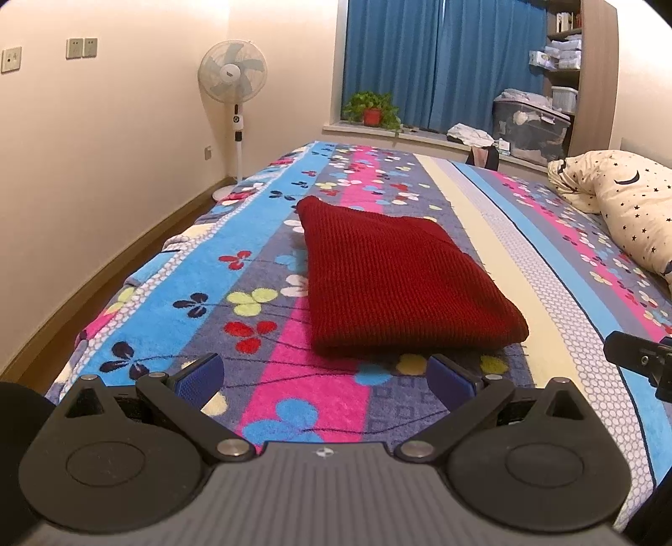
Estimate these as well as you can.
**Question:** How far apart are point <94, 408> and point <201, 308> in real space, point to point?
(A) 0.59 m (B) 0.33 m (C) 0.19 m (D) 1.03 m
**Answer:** B

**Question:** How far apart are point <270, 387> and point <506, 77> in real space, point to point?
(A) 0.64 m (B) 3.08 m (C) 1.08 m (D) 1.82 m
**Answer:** B

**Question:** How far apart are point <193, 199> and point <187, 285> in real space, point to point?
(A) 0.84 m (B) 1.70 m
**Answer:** B

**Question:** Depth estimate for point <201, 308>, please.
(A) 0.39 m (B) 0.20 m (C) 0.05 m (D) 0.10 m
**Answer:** A

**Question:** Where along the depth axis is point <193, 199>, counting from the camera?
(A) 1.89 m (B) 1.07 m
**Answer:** A

